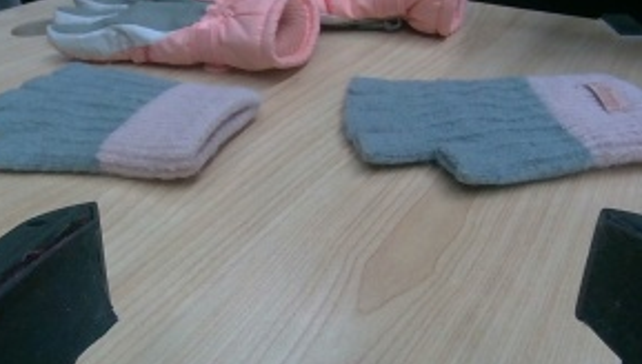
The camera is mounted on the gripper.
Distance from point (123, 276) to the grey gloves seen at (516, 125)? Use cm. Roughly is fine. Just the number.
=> 19
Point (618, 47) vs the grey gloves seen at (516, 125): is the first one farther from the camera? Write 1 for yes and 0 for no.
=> 1
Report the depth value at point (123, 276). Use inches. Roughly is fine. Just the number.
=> 7
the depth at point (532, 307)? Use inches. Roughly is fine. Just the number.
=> 6
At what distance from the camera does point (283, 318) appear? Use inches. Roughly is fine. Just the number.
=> 6
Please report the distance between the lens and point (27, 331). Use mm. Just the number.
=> 65
